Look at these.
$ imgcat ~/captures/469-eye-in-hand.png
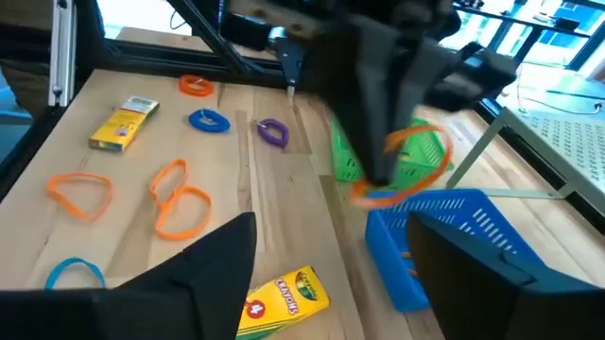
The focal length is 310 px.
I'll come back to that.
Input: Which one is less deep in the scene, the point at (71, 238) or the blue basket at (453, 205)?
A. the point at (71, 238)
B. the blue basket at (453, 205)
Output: A
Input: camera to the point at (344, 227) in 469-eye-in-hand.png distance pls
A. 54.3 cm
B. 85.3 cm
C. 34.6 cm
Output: C
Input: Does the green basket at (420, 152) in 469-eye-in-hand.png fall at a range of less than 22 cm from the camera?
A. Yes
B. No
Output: B
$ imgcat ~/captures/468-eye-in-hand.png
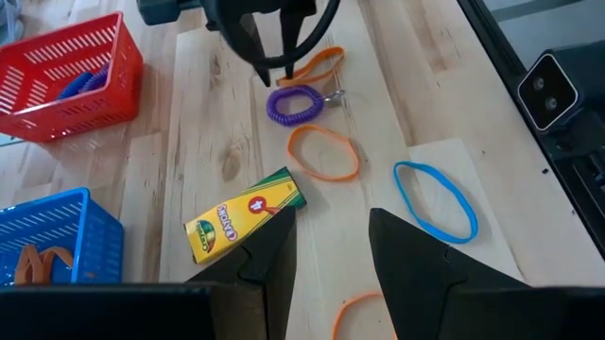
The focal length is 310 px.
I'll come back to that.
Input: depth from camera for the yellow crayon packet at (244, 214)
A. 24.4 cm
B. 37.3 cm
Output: A
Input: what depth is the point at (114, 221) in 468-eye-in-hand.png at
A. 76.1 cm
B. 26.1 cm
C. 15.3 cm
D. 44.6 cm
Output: B
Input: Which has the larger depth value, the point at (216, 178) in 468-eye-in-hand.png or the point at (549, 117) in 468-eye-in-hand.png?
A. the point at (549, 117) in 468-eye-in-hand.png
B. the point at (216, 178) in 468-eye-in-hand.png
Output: B
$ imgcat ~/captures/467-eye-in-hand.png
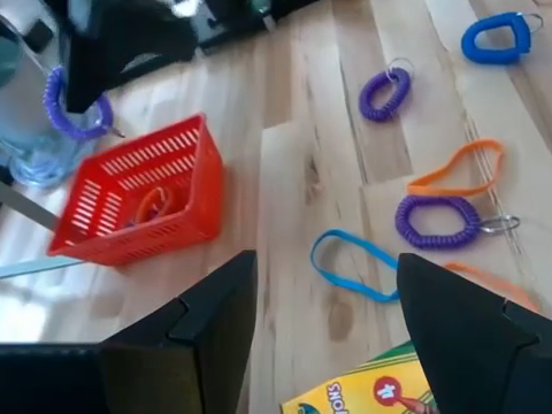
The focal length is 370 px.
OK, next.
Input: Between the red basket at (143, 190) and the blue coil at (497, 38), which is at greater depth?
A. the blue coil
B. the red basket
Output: B
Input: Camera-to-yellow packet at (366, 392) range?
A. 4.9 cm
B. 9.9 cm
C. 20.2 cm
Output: C
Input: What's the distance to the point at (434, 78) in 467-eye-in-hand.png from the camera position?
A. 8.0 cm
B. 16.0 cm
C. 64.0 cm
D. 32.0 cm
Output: D
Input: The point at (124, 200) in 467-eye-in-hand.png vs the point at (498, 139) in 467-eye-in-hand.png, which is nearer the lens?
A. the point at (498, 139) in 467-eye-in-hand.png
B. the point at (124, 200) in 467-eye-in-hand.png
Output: A
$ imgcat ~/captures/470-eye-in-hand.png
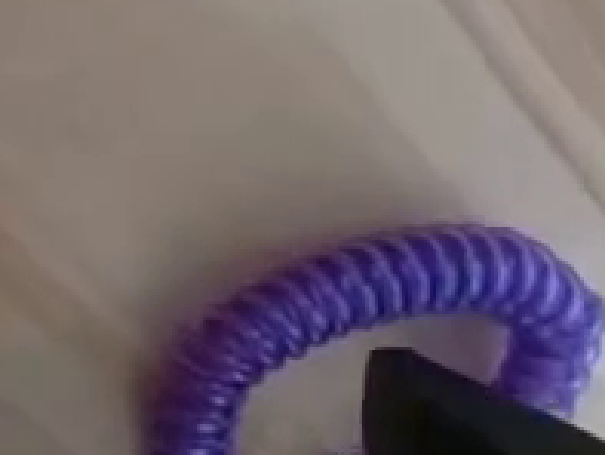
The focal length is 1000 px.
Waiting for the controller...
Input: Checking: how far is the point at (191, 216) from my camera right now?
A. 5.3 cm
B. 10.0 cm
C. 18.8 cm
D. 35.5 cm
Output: B
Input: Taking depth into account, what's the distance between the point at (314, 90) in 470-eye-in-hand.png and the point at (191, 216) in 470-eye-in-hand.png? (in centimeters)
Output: 1.7 cm
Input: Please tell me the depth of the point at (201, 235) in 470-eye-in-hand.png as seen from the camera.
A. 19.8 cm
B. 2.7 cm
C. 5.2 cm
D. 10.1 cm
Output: D
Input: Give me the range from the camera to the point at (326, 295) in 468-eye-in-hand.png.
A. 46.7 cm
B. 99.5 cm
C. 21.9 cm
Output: C
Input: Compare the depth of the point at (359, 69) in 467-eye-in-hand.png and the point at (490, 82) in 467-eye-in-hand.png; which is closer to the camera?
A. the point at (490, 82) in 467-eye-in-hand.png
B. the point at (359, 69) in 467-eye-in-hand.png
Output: A
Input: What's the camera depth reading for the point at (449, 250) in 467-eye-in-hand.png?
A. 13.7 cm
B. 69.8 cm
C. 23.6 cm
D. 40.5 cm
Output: C
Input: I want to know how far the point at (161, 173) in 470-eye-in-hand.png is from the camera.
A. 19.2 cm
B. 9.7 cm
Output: B
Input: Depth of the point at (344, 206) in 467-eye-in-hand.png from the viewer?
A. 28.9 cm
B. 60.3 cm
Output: A
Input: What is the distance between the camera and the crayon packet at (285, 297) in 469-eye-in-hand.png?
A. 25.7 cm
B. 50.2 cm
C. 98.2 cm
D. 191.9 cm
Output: A
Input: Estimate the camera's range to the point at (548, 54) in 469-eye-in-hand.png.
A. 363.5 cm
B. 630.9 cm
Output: A
